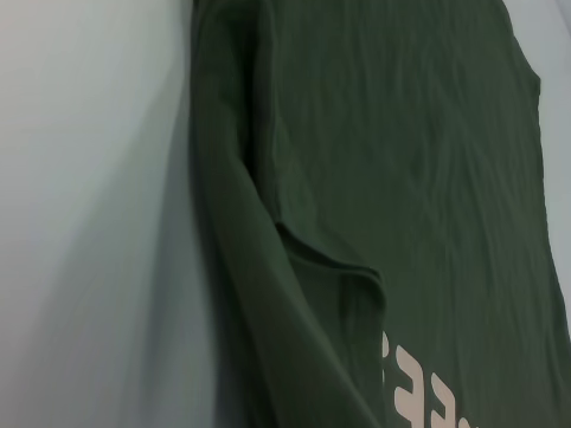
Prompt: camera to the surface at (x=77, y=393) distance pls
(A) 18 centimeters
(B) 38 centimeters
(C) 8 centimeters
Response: (A) 18 centimeters

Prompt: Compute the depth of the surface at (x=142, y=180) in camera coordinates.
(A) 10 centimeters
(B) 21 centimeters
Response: (B) 21 centimeters

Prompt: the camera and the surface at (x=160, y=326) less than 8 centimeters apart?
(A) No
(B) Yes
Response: (A) No

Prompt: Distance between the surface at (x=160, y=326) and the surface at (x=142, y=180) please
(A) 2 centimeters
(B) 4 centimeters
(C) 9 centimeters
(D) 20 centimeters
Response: (B) 4 centimeters

